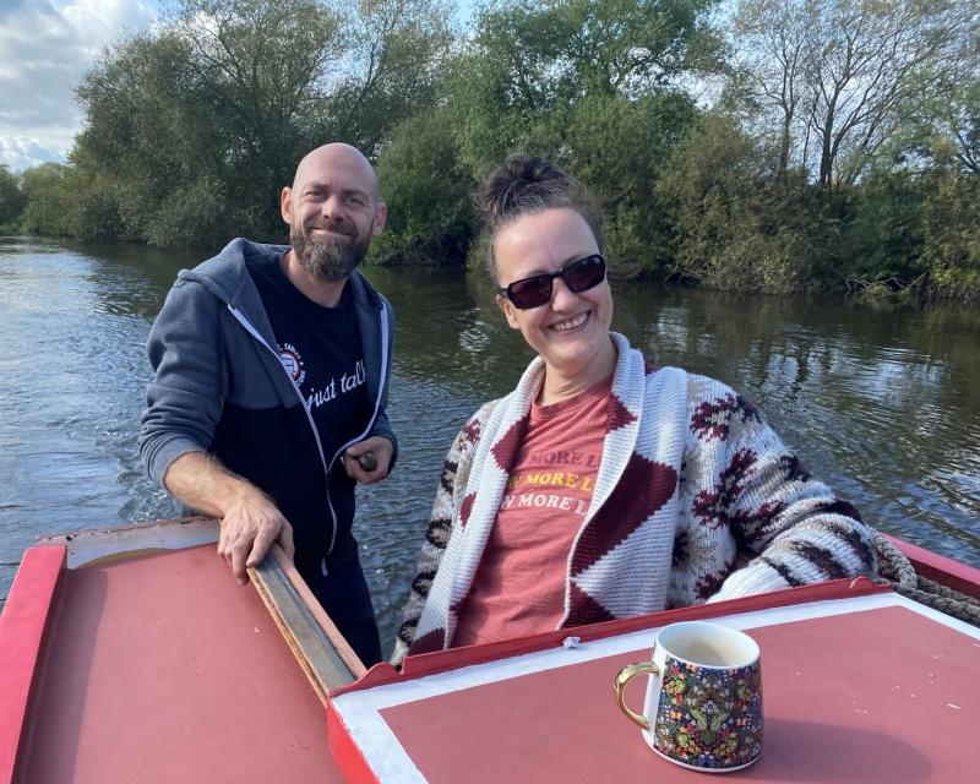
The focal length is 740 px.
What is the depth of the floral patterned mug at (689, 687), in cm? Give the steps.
Edge pixels: (698, 620), (697, 771)
Real size ≈ 18.8 cm
Apparent size = √((698 − 697)² + (771 − 620)²) = 151 px
Distance from the camera = focal length × real size ÷ apparent size = 740 × 18.8 ÷ 151 = 92.1 cm
